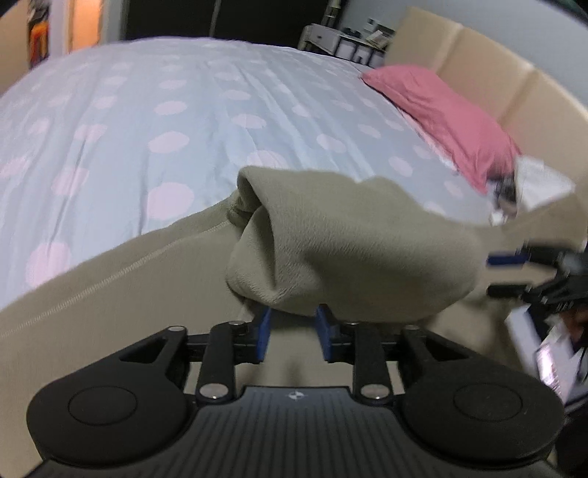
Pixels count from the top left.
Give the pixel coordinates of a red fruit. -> not found
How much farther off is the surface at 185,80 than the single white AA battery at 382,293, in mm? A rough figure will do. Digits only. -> no single white AA battery in view
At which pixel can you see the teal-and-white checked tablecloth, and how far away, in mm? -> not in the image
Where in the image can you see the spotted bed cover? -> 183,121
